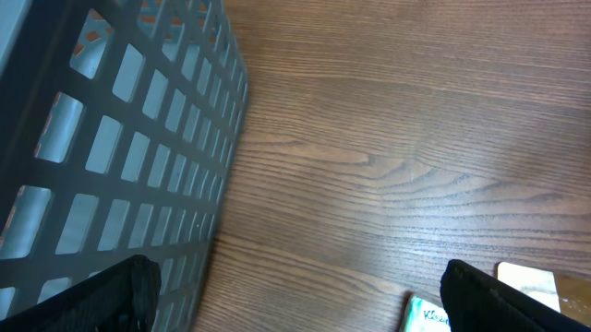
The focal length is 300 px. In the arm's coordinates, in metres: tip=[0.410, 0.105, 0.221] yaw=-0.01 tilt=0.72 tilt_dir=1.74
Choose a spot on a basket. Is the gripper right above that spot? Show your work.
Basket: at (121, 138)
Where the gripper would land: (328, 253)
Gap right in the picture: about -0.097 m
Gap up in the picture: about 0.061 m
Picture right, in the arm's axes = (cos(yaw), sin(yaw)) = (cos(-0.01), sin(-0.01)) = (1.000, -0.010)
Picture up, in the arm's axes = (-sin(yaw), cos(yaw)) = (0.010, 1.000)
Move = gap right * picture right + gap up * picture up = -0.097 * (1.000, -0.010) + 0.061 * (0.010, 1.000) = (-0.096, 0.062) m
Goal = tip + move = (0.410, 0.105) + (-0.096, 0.062) = (0.314, 0.167) m
Distance to move = sqrt((-0.096)^2 + 0.062^2) = 0.114 m
Lined up (within 0.02 m)? 0.114 >= 0.02, so no
